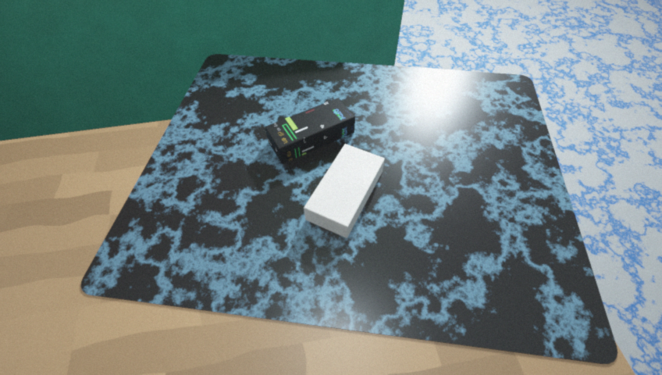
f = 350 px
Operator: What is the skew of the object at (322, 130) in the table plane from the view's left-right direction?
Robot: 30 degrees
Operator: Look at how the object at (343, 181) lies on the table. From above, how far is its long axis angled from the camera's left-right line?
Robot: 63 degrees
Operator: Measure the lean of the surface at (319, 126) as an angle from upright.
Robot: 89 degrees
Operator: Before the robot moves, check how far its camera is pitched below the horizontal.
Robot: 55 degrees
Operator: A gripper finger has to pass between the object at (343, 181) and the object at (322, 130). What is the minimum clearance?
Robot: 1.3 inches
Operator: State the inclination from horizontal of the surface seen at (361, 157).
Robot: 0 degrees
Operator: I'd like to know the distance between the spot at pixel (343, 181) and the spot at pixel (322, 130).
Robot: 3.4 inches
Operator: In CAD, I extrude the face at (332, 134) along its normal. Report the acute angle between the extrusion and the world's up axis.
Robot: 90 degrees
